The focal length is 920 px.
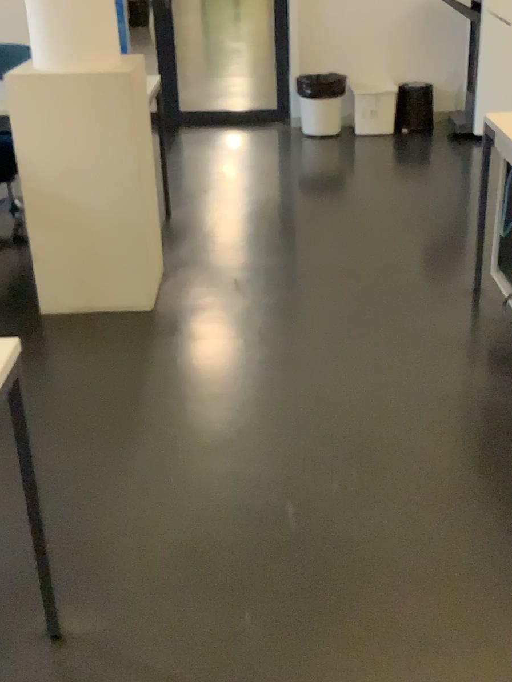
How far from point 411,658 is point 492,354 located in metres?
1.55

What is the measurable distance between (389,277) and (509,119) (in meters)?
0.92

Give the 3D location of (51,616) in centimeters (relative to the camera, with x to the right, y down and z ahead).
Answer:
(-47, 63, 213)

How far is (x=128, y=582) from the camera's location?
7.33 ft

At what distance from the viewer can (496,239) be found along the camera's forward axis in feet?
11.3

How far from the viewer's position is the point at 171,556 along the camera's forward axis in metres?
2.32

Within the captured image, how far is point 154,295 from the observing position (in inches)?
152

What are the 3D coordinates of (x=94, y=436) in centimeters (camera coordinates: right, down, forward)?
(-50, 30, 287)

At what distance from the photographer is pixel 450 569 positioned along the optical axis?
7.30 ft

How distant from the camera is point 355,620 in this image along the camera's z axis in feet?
6.83

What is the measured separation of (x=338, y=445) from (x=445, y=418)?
1.21 ft

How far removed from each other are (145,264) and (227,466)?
4.27 feet

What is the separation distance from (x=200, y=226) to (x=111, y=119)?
1330 mm

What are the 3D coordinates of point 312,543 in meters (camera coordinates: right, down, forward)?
(0.14, 0.52, 2.35)

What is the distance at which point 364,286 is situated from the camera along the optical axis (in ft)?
12.9

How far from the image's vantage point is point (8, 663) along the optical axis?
200 cm

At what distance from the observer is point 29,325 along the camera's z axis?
12.1 ft
